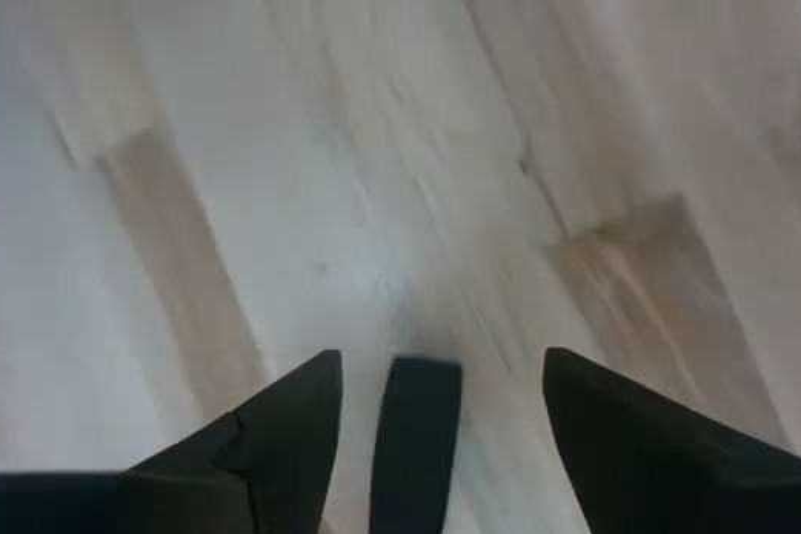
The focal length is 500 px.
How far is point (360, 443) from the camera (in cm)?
15.2
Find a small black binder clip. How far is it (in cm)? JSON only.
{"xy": [415, 448], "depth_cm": 13.9}
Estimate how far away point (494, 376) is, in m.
0.14
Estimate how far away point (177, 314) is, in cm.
16.2
